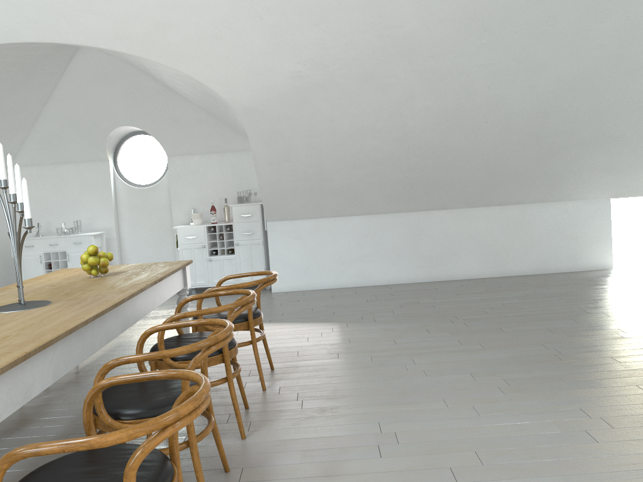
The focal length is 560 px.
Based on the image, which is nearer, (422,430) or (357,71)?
(422,430)

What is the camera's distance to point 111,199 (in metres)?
7.74

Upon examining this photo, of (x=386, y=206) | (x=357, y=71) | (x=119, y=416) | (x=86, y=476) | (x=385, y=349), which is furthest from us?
(x=386, y=206)

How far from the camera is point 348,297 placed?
645 centimetres

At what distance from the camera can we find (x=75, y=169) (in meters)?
7.71

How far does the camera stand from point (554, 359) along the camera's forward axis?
3819 mm

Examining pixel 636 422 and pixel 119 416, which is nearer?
pixel 119 416

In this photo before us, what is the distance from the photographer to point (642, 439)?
261 centimetres

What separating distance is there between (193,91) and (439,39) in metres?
2.61

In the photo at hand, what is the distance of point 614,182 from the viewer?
22.3 ft

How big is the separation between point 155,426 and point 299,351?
3074 millimetres

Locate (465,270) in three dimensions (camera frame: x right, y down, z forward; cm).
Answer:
(184, 59, 712)

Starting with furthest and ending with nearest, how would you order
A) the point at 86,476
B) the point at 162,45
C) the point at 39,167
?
the point at 39,167
the point at 162,45
the point at 86,476

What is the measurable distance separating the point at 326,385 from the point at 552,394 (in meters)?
1.36

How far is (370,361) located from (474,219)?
11.7 feet

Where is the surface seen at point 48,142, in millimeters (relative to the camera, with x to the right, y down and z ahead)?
(-3620, -1091, 7385)

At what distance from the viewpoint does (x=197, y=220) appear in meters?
7.40

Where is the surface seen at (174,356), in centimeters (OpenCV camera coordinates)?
(-55, 49, 208)

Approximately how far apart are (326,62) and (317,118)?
2.32ft

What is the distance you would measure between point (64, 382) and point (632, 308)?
190 inches

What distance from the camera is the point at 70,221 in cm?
776

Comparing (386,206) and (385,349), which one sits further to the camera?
(386,206)

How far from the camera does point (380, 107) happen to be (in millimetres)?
5472
